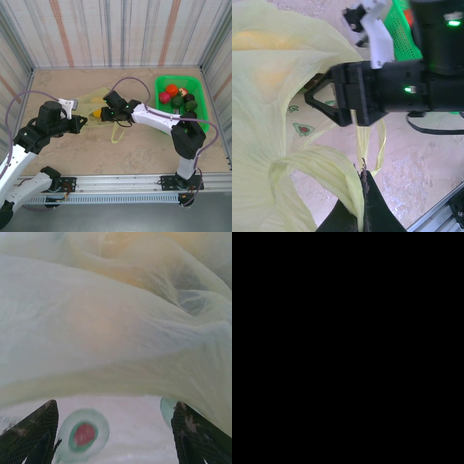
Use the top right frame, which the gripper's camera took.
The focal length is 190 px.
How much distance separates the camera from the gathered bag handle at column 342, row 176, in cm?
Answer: Along the camera's viewing axis, the gathered bag handle at column 342, row 176 is 8.1 cm out.
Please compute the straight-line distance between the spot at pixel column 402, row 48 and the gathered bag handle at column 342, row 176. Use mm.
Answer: The Euclidean distance from the spot at pixel column 402, row 48 to the gathered bag handle at column 342, row 176 measures 471 mm.
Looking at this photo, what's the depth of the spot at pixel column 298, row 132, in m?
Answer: Measured from the camera, the spot at pixel column 298, row 132 is 0.340 m away.
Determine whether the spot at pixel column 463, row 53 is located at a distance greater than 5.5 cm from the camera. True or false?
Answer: True.
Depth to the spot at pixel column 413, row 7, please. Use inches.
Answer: The spot at pixel column 413, row 7 is at a depth of 4.9 in.
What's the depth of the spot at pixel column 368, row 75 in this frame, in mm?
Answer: The range from the camera to the spot at pixel column 368, row 75 is 189 mm.
